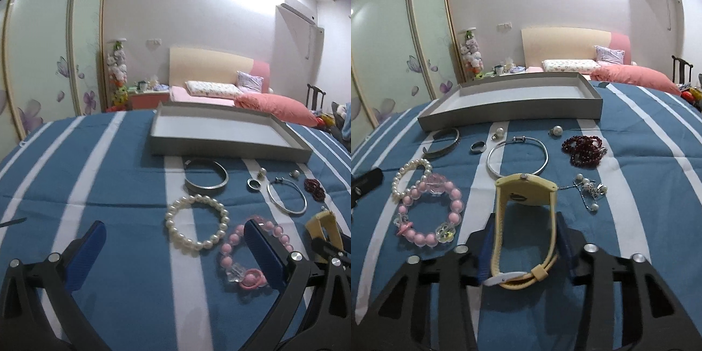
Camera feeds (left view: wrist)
Report the depth value at the spot at (125,159).
10.2 inches

Straight-line distance, the spot at (238,150) to the spot at (80,282)?
10.6 inches

Estimate the extra distance from the camera to the spot at (182,121) compared with the spot at (238,150).
4.8 inches

depth check: the spot at (136,285) vs the spot at (172,222), which is farther
the spot at (172,222)

Quick one: depth of the spot at (80,282)?
2.5 inches

